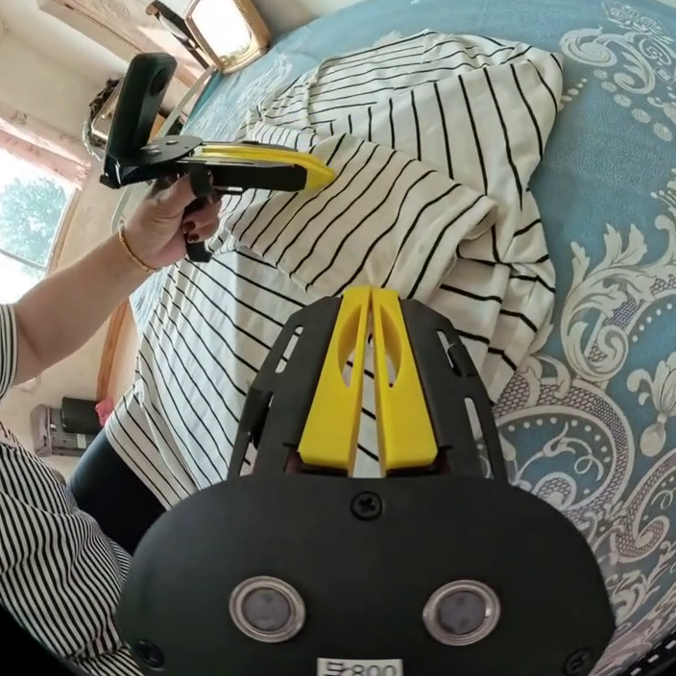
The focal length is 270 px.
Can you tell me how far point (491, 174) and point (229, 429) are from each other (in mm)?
342

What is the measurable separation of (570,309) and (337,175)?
0.24 metres

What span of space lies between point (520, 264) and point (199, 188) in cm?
24.9

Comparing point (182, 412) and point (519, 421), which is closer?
point (519, 421)

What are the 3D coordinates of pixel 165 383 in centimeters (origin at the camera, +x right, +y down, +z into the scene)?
(-28.0, 8.1, 39.3)

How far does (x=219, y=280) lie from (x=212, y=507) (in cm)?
35.0

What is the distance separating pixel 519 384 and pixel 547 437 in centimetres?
4.0

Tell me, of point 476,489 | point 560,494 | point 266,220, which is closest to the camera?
point 476,489

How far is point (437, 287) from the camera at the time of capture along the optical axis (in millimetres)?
177

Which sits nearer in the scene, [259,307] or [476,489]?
[476,489]

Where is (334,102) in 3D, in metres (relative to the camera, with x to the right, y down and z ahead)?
(-0.013, -0.354, 0.311)

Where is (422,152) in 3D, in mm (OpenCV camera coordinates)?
(75, -166, 197)

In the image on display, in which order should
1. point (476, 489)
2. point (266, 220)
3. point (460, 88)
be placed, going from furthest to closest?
1. point (266, 220)
2. point (460, 88)
3. point (476, 489)

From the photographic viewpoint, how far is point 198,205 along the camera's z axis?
21.6cm

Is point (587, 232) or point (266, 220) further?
point (266, 220)

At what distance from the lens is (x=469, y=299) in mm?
164

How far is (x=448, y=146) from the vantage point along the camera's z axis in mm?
182

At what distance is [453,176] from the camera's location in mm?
177

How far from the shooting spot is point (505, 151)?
0.15 meters

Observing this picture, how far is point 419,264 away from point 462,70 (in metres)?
0.26

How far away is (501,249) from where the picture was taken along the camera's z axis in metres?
0.14

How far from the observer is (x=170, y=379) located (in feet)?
1.26

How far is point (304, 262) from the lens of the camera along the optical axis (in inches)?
9.69
